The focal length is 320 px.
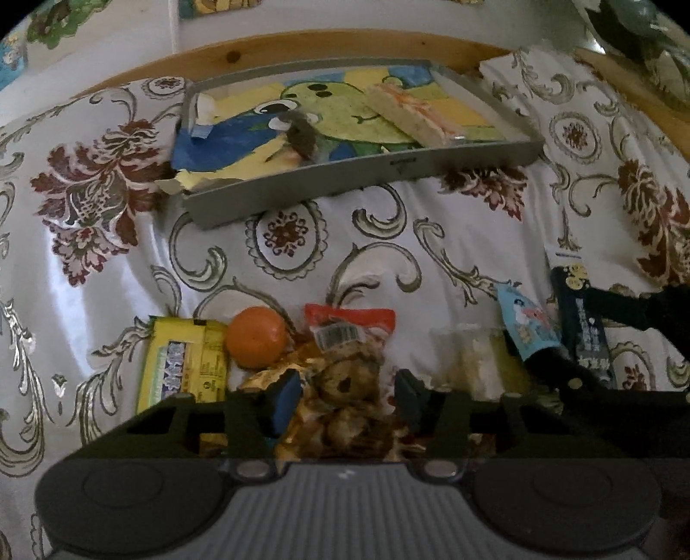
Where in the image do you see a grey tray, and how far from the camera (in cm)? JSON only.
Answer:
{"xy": [367, 172], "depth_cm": 22.5}

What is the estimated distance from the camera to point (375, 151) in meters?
0.268

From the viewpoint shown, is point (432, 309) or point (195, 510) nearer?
point (195, 510)

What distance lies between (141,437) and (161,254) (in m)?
0.179

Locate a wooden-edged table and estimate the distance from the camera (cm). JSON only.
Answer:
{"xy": [302, 47], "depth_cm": 33.2}

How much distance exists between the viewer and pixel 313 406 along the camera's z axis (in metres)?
0.154

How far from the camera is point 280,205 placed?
0.749ft

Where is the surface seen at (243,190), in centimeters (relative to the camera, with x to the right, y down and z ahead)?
(-7.2, -7.5, 20.2)

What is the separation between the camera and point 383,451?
0.140 m

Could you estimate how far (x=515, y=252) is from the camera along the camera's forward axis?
0.774 feet

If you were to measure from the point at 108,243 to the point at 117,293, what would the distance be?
0.046m

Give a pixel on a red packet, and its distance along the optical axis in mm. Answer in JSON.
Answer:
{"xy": [349, 321], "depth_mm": 190}

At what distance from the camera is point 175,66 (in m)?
0.298

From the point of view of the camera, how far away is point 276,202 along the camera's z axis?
0.732 feet

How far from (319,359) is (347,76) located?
1.234ft

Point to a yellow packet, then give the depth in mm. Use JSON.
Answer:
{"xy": [185, 366], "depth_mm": 163}

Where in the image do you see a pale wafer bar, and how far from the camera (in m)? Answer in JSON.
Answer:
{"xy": [414, 112], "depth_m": 0.261}

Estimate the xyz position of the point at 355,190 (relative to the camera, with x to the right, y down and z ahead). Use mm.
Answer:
(6, -84, 238)

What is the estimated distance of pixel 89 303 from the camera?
166 mm

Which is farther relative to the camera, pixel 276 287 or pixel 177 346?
pixel 276 287

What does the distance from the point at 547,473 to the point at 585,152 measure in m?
0.376

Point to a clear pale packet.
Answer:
(474, 357)

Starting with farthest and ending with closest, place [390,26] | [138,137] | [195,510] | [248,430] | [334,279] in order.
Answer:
[390,26] > [138,137] > [334,279] > [248,430] > [195,510]
